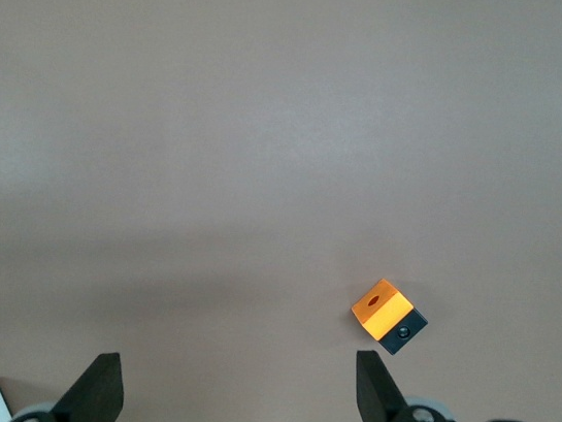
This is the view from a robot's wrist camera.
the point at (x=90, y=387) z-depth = 13.0 centimeters
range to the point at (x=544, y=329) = 65.7 centimeters
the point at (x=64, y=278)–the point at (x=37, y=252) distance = 5.8 centimeters
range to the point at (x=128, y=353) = 63.1 centimeters
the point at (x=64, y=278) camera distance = 61.5 centimeters
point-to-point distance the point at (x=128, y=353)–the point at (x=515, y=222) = 64.9 centimeters
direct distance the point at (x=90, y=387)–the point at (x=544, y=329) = 73.2 centimeters
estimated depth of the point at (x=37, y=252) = 61.0 centimeters
